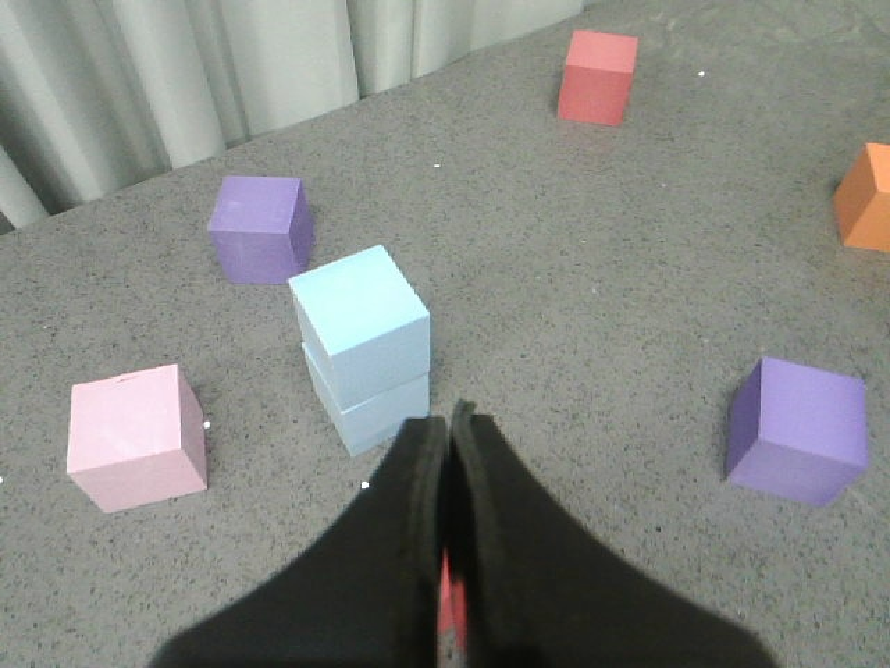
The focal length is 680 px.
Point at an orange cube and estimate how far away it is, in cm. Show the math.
Location: (865, 198)
Opposite edges: (861, 149), (861, 248)
Apparent size = 248 - 149 = 99 px
Physical size ~ 8.0 cm
Depth = focal length * physical size / apparent size = 680 * 8.0 / 99 = 54.9 cm
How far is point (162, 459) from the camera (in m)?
0.393
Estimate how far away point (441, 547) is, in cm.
9.1
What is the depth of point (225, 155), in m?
0.637
